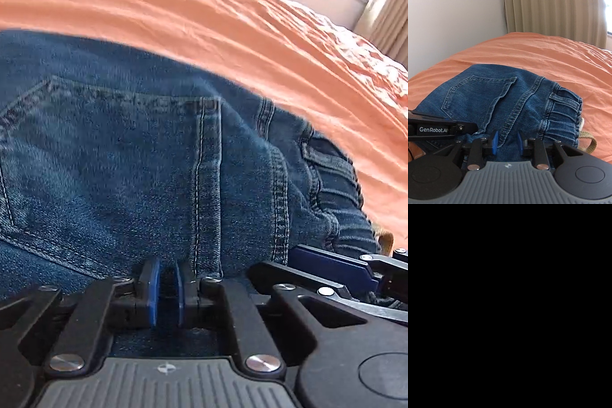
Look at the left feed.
Q1. How far back from the lens is the surface at (87, 333)?
A1. Estimated at 2.7 in.

Q2. I want to know how far the surface at (48, 294) is from the camera.
A2. 3.4 in, roughly.

Q3. Tell me the distance from the viewpoint to the surface at (275, 74).
A3. Around 15.0 in.

Q4. Tell me the distance between the camera and the surface at (171, 257).
A4. The camera is 5.7 in from the surface at (171, 257).

Q5. I need the actual distance from the surface at (171, 257) to the surface at (256, 115), not the on-screen one.
A5. I get 5.7 in.

